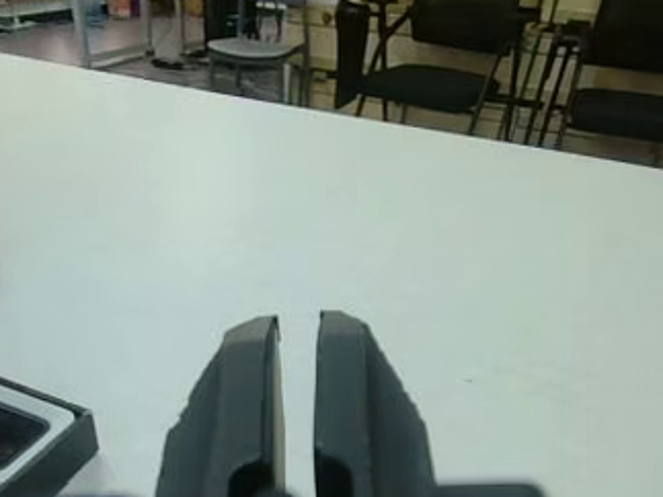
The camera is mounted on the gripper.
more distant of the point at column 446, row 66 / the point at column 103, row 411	The point at column 446, row 66
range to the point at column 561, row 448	10 inches
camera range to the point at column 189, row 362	11 inches
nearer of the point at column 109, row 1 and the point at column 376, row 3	The point at column 376, row 3
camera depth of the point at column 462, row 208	20 inches
